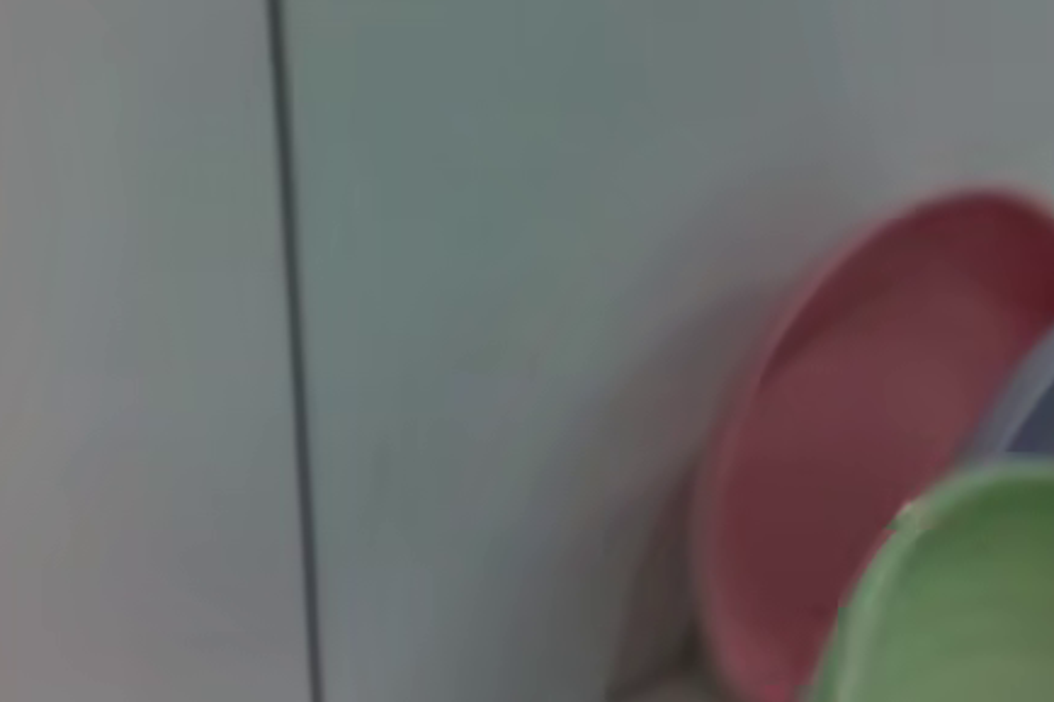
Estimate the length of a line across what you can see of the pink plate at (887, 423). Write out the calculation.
Actual span ≈ 18.1 cm
Edges: (705, 635), (1011, 194)
Span in pixels = √((1011 - 705)² + (635 - 194)²) = 537 px
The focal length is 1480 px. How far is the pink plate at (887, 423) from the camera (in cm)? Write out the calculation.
Distance = focal length · actual span / span in pixels = 1480 · 18.1 / 537 = 49.9 cm
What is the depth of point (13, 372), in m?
0.361
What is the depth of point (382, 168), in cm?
41.0
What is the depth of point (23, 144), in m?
0.345
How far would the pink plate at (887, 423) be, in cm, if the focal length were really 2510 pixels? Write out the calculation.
Distance = focal length · actual span / span in pixels = 2510 · 18.1 / 537 = 84.6 cm
